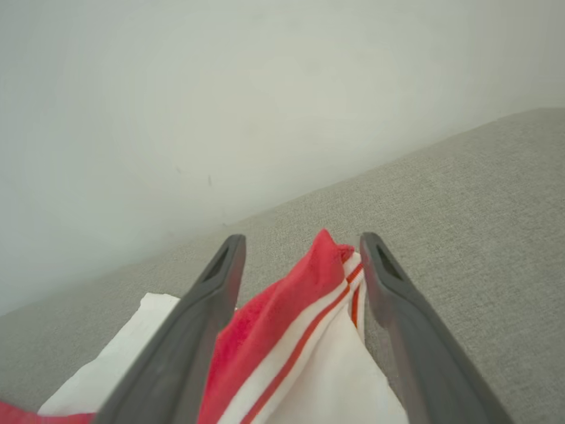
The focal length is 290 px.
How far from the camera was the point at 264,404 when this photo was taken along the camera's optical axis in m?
0.122

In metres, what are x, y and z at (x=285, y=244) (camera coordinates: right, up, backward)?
(0.003, -0.031, -0.281)

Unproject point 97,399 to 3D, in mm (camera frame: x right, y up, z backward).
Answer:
(-145, -146, -224)

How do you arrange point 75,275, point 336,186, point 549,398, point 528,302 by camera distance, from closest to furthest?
1. point 549,398
2. point 528,302
3. point 336,186
4. point 75,275

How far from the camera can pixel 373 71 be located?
1.347ft

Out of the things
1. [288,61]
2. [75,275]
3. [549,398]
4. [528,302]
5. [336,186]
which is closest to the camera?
[549,398]

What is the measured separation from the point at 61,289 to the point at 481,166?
759 mm

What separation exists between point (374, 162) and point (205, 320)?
461mm

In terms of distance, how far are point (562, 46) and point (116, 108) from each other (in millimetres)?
655

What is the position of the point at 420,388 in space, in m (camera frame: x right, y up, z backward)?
(0.030, -0.038, -0.057)

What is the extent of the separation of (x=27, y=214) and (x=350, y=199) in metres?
0.538

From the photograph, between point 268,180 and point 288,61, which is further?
point 268,180

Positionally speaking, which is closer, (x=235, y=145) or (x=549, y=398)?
(x=549, y=398)

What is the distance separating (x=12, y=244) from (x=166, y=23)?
479 mm

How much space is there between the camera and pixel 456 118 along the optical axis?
0.449 metres

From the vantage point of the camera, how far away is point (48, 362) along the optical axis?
294 millimetres

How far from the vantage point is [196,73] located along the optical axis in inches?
16.02

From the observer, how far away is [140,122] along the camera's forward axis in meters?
0.439

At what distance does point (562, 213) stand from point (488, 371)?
136mm

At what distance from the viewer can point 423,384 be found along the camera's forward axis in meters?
0.057

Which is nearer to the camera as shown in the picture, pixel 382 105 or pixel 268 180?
pixel 382 105

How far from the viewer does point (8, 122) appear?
1.408 feet

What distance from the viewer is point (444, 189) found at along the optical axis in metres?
0.252
